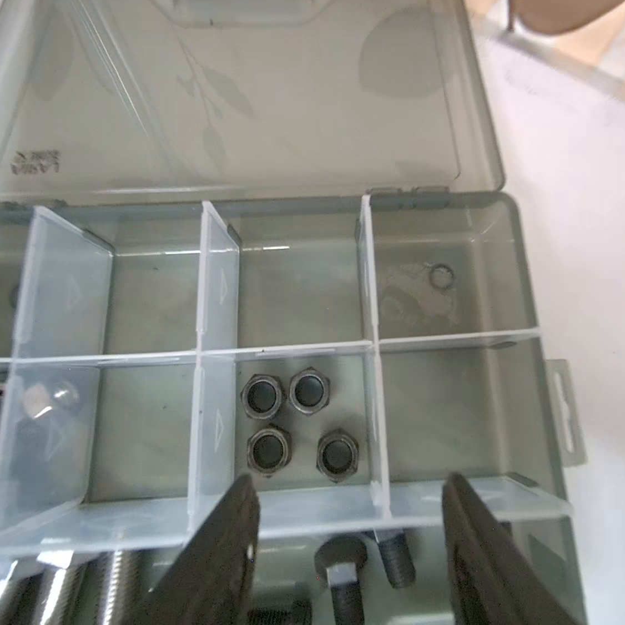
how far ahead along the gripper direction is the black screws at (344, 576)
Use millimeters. Around 32mm to go.
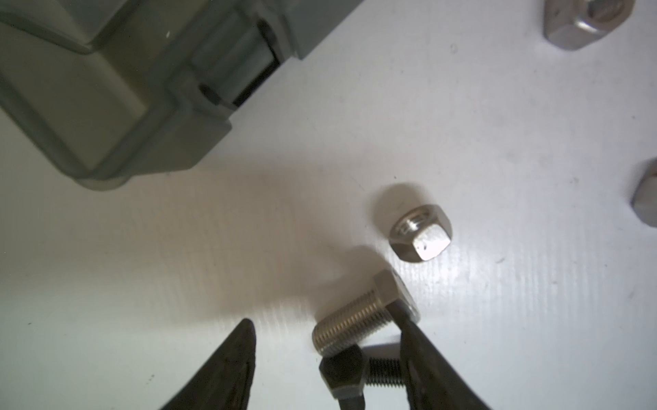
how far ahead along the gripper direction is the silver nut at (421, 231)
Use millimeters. Around 11mm to go.
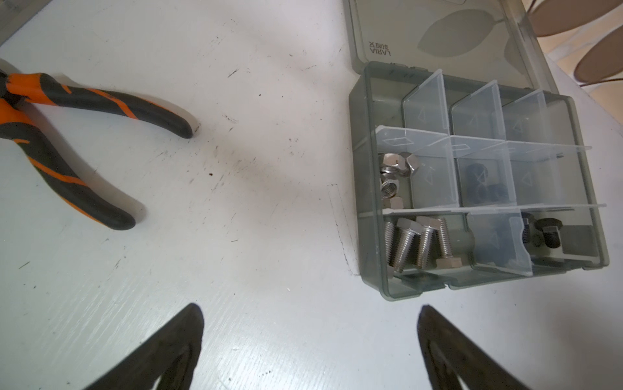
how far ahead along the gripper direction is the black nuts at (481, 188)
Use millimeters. Around 156mm to go.
